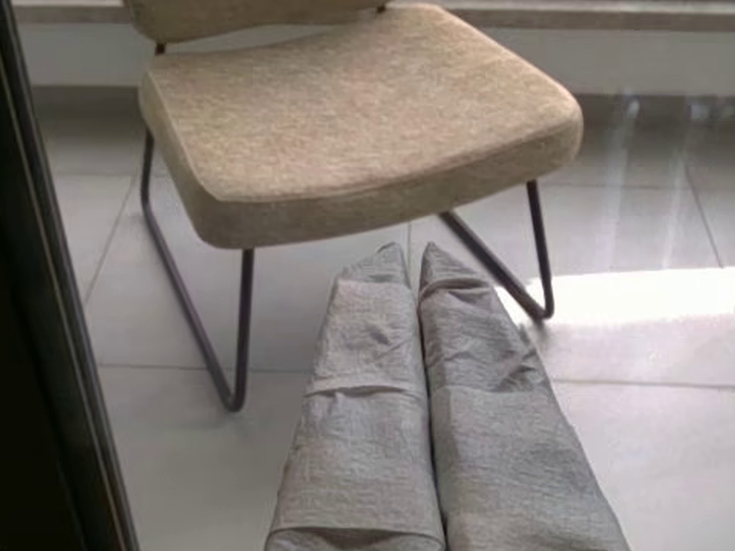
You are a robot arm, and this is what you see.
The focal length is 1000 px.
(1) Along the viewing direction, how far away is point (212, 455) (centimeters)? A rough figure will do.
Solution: I'd say 150 centimeters.
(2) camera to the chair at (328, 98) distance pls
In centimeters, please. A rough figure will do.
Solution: 156 centimeters, roughly.
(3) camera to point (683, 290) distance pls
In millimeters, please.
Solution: Estimated at 1773 millimeters.
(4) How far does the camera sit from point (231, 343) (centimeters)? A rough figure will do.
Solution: The depth is 168 centimeters.
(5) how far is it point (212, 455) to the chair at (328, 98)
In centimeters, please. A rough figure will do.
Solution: Estimated: 58 centimeters.
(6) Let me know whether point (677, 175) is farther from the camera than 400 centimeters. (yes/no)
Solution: no
